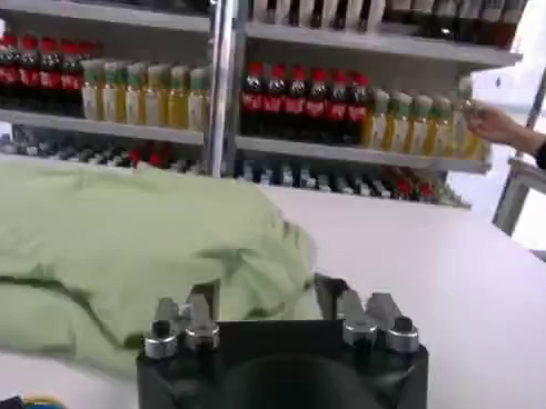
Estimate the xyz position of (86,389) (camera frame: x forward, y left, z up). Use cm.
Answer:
(19.8, 10.4, -10.3)

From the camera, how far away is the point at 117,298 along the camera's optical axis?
26.1 cm

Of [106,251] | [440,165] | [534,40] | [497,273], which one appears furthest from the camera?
[534,40]

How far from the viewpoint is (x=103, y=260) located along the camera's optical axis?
0.305m

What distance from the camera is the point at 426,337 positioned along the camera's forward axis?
285mm

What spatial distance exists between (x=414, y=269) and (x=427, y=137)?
40.56 inches

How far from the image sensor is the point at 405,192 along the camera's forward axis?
1.346 m

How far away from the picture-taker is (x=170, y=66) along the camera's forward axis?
4.296 feet

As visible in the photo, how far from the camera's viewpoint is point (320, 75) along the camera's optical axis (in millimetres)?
1263

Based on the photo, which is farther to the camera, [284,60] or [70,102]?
[284,60]

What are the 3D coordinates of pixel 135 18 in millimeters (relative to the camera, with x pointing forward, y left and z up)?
(1165, 441, 593)

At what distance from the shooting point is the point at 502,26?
121.7cm

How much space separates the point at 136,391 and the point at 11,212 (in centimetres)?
28.4

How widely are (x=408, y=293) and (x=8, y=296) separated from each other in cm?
32.9

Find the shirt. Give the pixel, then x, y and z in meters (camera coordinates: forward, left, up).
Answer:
[90,256], at (0.310, 0.157, -0.044)

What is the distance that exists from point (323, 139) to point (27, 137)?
1242 mm

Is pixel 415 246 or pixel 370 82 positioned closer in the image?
pixel 415 246

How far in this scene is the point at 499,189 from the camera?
1.852 metres
